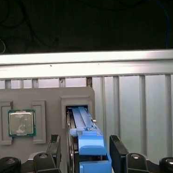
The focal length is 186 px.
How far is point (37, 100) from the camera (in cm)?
26.5
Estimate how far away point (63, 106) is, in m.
0.234
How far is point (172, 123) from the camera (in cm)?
28.1
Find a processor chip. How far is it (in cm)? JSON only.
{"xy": [21, 123], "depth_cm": 25.3}
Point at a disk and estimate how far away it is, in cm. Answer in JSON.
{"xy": [87, 144], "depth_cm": 12.2}
